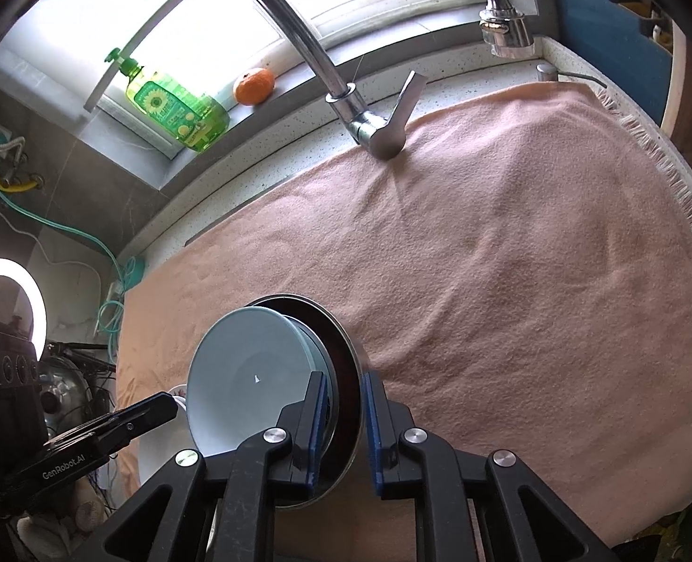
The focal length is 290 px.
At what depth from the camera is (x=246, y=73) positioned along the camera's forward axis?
37.1cm

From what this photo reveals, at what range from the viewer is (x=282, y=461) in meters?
0.07

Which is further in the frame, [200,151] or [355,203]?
[200,151]

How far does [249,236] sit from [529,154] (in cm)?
32.7

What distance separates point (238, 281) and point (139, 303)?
12.36 inches

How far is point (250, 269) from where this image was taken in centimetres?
32.1

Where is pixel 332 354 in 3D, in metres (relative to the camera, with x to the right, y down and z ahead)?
(-0.007, 0.038, 0.147)

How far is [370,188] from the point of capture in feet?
0.92

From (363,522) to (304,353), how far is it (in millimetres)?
155

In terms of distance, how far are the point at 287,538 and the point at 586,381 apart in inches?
10.97

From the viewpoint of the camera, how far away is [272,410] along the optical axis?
0.14 meters

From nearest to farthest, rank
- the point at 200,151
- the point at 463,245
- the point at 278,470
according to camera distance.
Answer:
the point at 278,470 → the point at 463,245 → the point at 200,151

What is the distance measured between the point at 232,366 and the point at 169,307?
0.32 m

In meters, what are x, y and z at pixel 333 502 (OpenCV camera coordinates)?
(-0.010, 0.176, 0.183)

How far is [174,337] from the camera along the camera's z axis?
35.5cm

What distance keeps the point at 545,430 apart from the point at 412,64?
47.6cm

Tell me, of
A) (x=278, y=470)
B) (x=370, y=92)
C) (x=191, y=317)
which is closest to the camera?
(x=278, y=470)

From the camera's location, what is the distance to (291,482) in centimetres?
5.9

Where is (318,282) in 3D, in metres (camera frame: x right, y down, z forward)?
(-0.025, 0.001, 0.268)

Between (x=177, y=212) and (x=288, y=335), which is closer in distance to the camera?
(x=288, y=335)

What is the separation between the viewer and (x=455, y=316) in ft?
0.65

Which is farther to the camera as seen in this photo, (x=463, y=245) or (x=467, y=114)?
(x=467, y=114)

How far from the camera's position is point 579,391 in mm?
137
